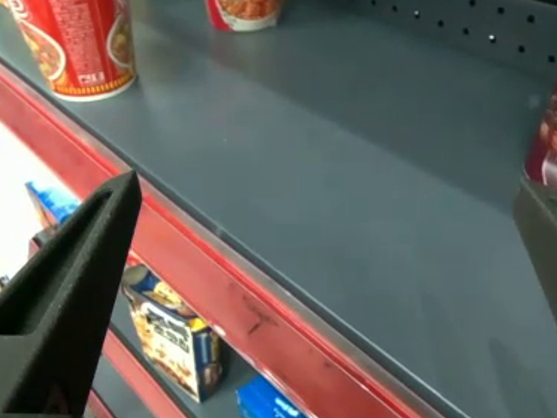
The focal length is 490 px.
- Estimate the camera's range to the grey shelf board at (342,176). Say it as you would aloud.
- thirty centimetres
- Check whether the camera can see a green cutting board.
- no
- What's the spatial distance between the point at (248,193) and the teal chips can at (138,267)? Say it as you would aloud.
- not in this picture
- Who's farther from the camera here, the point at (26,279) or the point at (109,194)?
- the point at (109,194)
